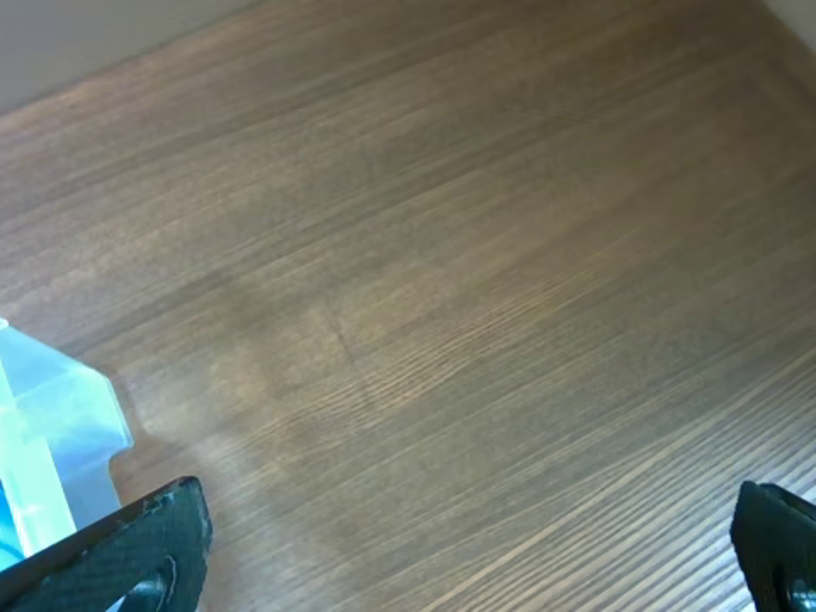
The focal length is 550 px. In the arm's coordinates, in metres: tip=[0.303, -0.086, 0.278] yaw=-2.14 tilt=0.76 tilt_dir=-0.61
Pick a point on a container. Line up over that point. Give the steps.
Container: at (22, 405)
Where the gripper would land: (465, 498)
Offset right in the image ~ -0.225 m
Offset up in the image ~ 0.041 m
Image right, in the arm's axes = (cos(yaw), sin(yaw)) = (cos(-2.14), sin(-2.14)) = (-0.539, -0.842)
Image up, in the arm's axes = (-sin(yaw), cos(yaw)) = (0.842, -0.539)
Move = offset right * image right + offset up * image up = -0.225 * (-0.539, -0.842) + 0.041 * (0.842, -0.539) = (0.156, 0.167) m
Goal = tip + move = (0.303, -0.086) + (0.156, 0.167) = (0.459, 0.081) m
Distance to move = sqrt(0.156**2 + 0.167**2) = 0.229 m
Lined up to begin with (within 0.02 m)? 0.229 >= 0.02, so no
